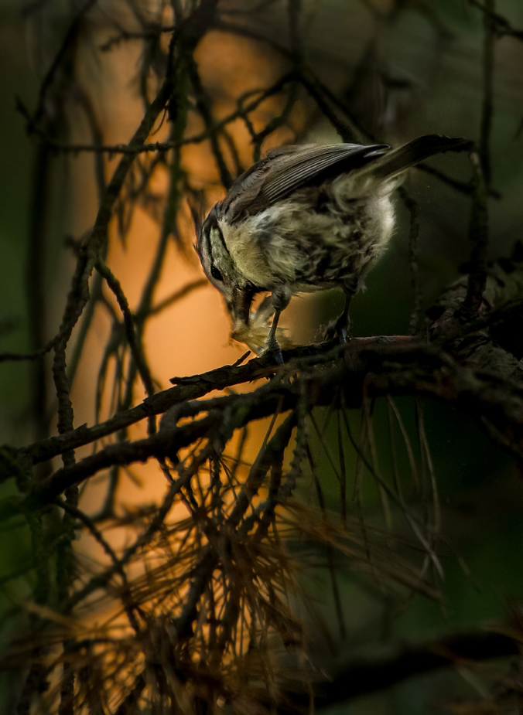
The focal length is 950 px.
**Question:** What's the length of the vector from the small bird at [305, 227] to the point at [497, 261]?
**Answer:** 7 cm.

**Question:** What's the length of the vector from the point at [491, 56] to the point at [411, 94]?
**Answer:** 3 cm.

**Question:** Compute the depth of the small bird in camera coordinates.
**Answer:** 32 cm.

